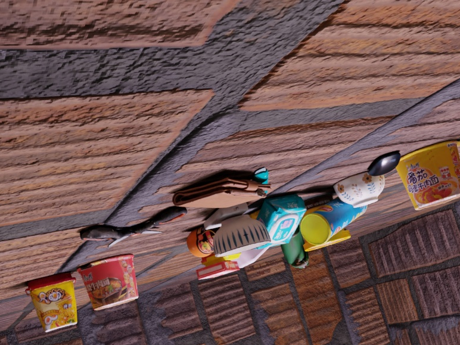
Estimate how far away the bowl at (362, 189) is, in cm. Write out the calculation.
Endpoints: (336, 194), (385, 178)
Real size ≈ 11.3 cm
Size in the image = √((385 - 336)² + (194 - 178)²) = 52 px
Focal length ≈ 550 px
Distance = focal length × real size / size in the image = 550 × 11.3 / 52 = 119.5 cm
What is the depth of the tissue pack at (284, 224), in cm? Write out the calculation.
Endpoints: (281, 196), (281, 244)
Real size ≈ 10.4 cm
Size in the image = 244 - 196 = 48 px
Distance = focal length × real size / size in the image = 550 × 10.4 / 48 = 119.2 cm
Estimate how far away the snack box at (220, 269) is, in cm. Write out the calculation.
Endpoints: (197, 276), (237, 264)
Real size ≈ 10.8 cm
Size in the image = √((237 - 197)² + (276 - 264)²) = 42 px
Distance = focal length × real size / size in the image = 550 × 10.8 / 42 = 141.4 cm
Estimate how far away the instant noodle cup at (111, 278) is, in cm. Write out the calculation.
Endpoints: (77, 271), (133, 255)
Real size ≈ 14.3 cm
Size in the image = √((133 - 77)² + (271 - 255)²) = 58 px
Distance = focal length × real size / size in the image = 550 × 14.3 / 58 = 135.6 cm
